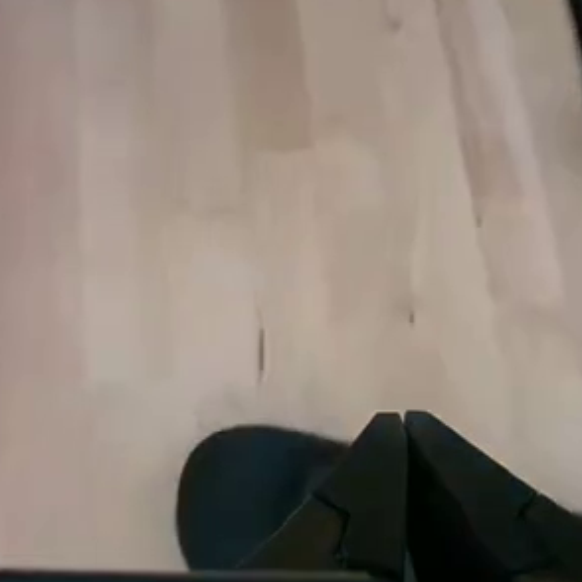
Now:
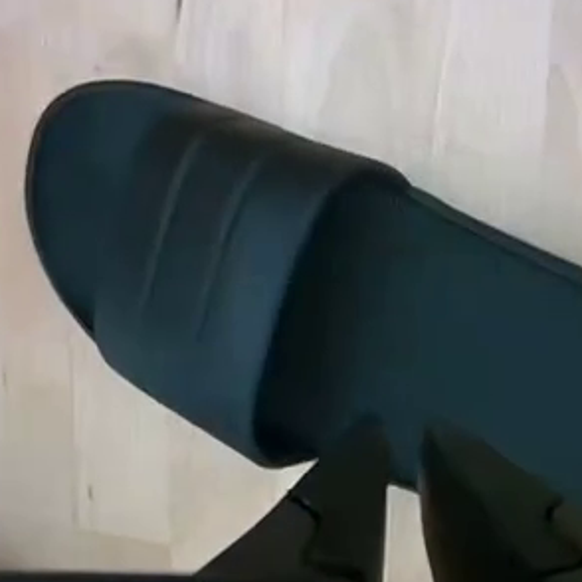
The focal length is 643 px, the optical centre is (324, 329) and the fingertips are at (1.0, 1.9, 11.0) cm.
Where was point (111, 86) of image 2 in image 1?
[219, 434]
